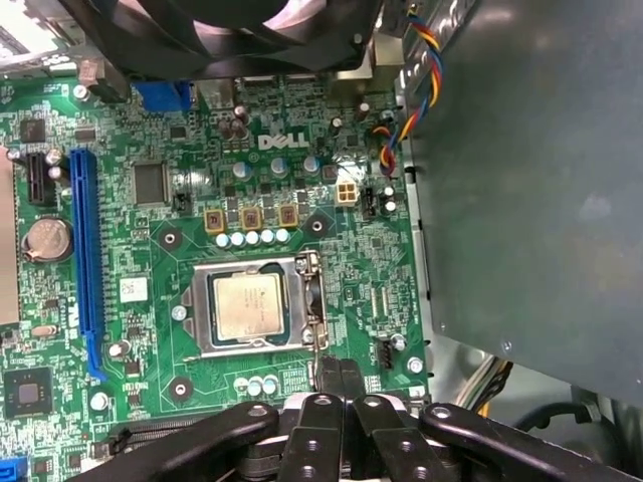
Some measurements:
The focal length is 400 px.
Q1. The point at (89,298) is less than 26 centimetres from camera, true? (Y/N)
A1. Y

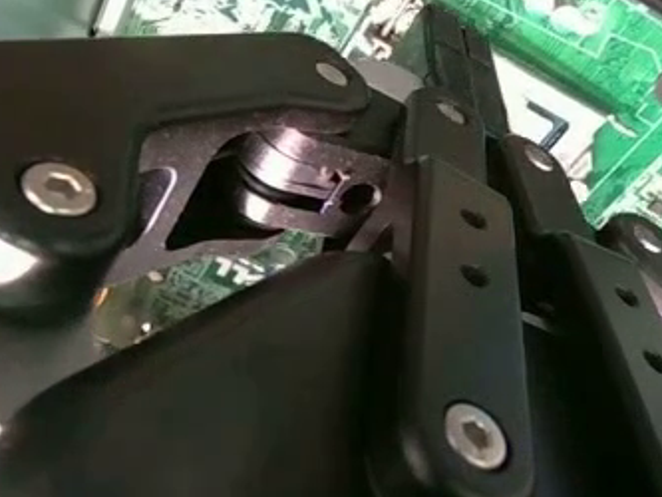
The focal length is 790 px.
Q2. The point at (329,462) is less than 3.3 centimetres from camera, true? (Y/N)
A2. N

